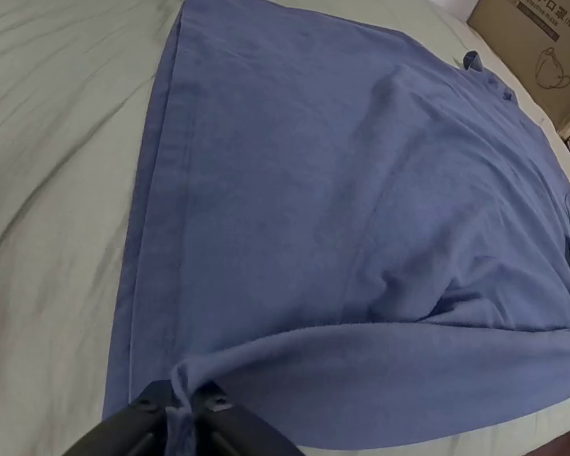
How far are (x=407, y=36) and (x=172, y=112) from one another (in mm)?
359

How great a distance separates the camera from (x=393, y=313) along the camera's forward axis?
0.615 feet

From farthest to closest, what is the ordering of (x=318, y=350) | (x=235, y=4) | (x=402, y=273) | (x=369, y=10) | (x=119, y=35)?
1. (x=369, y=10)
2. (x=235, y=4)
3. (x=119, y=35)
4. (x=402, y=273)
5. (x=318, y=350)

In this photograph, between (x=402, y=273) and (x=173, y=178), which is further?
(x=402, y=273)

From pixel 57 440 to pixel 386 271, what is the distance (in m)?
0.199

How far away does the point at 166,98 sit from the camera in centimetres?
20.0

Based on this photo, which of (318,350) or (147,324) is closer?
(147,324)

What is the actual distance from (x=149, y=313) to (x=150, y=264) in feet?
0.081

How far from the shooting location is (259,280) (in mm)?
166

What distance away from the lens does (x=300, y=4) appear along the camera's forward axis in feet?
1.258

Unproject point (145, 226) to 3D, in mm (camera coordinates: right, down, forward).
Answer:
(-70, -2, 154)

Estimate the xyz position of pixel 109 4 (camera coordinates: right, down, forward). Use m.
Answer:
(-0.164, -0.247, 0.259)

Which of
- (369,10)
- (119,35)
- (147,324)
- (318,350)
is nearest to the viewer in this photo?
(147,324)

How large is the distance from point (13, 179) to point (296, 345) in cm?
17.5

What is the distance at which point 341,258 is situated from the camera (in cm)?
19.1

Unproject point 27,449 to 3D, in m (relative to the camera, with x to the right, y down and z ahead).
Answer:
(-0.101, 0.096, 0.083)

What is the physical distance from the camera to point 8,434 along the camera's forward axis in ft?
0.268

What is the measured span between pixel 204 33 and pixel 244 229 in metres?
0.200

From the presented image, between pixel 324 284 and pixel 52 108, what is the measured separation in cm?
20.3

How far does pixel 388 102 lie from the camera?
287 millimetres

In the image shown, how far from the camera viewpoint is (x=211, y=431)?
0.240ft

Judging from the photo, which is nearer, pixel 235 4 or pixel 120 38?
pixel 120 38

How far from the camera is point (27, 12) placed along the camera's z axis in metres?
0.220
